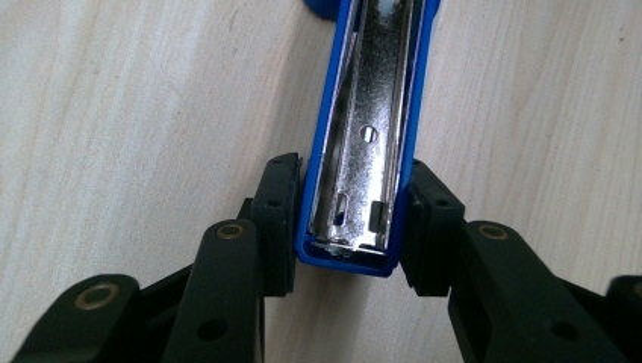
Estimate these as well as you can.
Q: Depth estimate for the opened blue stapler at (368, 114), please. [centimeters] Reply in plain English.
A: The opened blue stapler at (368, 114) is at a depth of 8.5 cm.
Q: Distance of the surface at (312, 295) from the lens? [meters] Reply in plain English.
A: From where the picture was taken, the surface at (312, 295) is about 0.111 m away.
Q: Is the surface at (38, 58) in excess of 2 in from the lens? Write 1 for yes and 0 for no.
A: 1
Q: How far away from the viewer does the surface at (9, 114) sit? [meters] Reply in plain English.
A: The depth of the surface at (9, 114) is 0.102 m.
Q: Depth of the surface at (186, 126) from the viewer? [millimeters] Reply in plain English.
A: The distance from the camera to the surface at (186, 126) is 109 mm.
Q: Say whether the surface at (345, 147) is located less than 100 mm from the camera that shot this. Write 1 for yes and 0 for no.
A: 1
